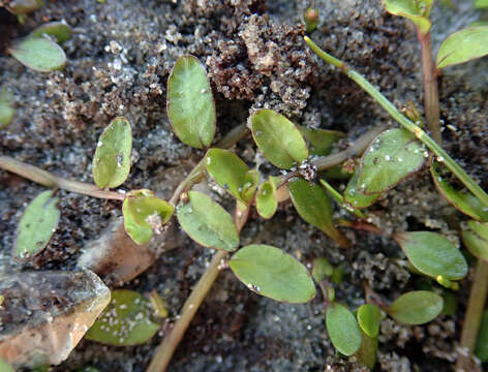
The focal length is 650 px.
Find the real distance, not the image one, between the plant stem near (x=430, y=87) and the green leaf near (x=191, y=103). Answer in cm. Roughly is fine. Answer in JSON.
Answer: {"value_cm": 2}
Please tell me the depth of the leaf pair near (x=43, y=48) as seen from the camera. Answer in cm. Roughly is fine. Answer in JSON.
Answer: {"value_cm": 6}
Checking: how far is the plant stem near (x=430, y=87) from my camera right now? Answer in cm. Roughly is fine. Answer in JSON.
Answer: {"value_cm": 6}
